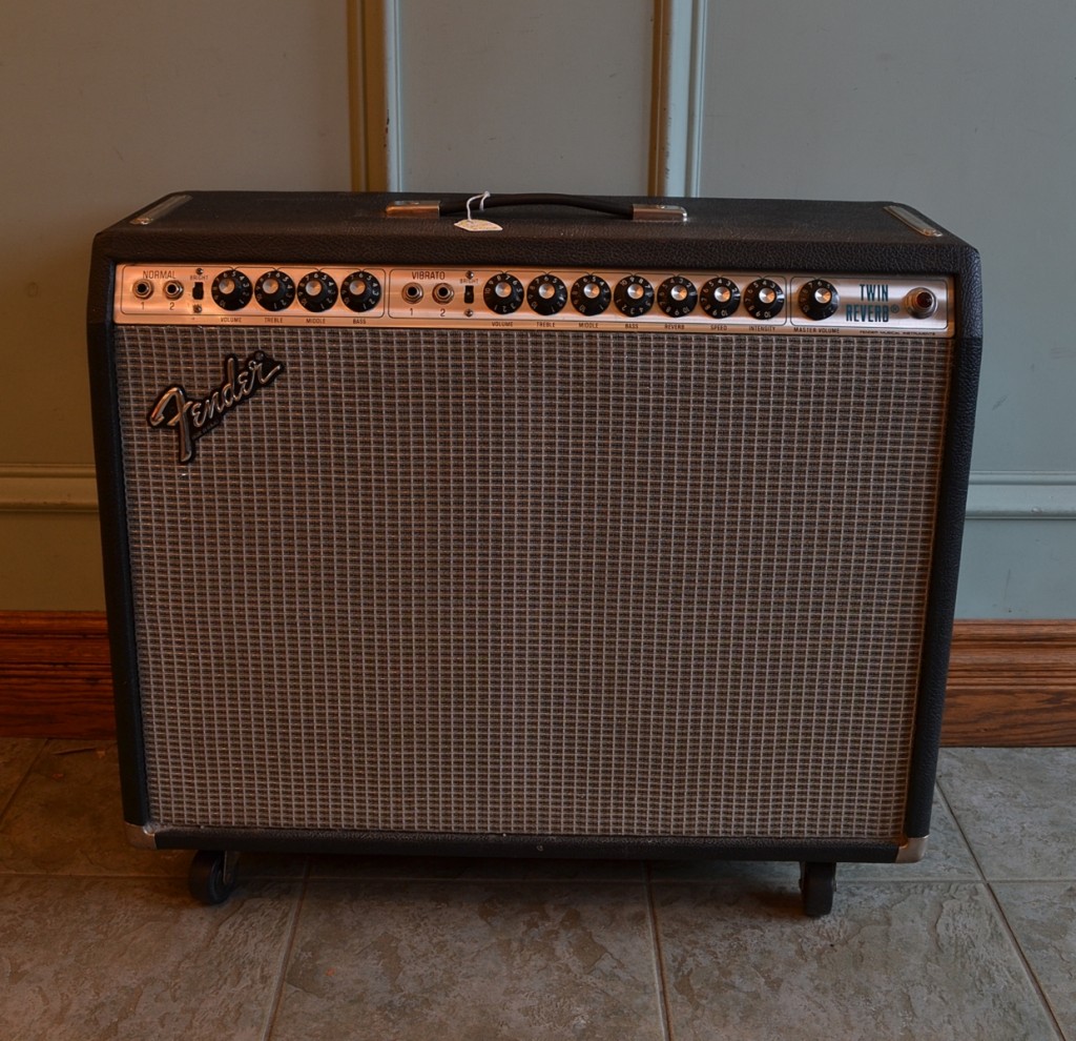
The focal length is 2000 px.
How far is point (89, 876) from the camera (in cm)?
171.3
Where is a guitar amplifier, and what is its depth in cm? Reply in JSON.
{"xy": [529, 523], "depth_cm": 154.2}
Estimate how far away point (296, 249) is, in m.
1.498
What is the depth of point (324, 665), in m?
1.587
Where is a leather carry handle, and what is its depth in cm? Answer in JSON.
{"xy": [540, 200], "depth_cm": 156.7}
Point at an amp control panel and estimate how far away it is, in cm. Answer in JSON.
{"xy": [539, 301], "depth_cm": 149.3}
